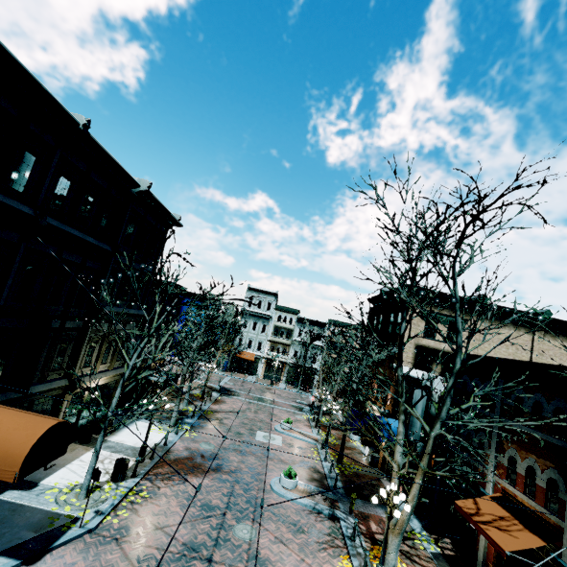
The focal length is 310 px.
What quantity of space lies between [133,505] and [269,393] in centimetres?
2811

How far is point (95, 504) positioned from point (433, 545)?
1531 centimetres

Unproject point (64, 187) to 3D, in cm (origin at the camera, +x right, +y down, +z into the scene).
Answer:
(-890, -385, 1274)

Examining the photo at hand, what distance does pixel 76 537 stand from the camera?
35.0 ft

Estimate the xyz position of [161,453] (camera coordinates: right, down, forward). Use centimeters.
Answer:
(-695, 979, 1769)

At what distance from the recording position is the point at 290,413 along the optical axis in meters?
33.2

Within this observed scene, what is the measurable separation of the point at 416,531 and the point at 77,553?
1498cm

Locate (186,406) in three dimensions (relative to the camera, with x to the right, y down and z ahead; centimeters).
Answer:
(-843, 1084, 2696)

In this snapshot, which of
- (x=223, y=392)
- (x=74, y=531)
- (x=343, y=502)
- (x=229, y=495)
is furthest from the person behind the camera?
(x=223, y=392)

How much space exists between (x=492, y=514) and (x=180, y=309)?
24823 millimetres

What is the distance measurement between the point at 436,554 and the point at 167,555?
39.0 feet

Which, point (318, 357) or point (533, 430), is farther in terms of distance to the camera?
point (318, 357)

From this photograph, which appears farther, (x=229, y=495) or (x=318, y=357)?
(x=318, y=357)

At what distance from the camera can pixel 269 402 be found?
117 feet

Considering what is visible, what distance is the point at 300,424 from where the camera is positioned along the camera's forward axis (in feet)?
97.9

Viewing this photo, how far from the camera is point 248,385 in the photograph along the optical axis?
4290cm

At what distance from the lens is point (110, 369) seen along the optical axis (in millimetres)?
18599

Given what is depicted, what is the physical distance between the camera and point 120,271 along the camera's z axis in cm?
1743

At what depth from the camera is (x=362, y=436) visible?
1928 centimetres

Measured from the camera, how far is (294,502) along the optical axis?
15877 mm

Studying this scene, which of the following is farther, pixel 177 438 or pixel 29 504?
pixel 177 438

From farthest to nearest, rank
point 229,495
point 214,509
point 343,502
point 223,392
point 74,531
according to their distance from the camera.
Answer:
1. point 223,392
2. point 343,502
3. point 229,495
4. point 214,509
5. point 74,531

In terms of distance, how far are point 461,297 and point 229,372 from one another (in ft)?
118
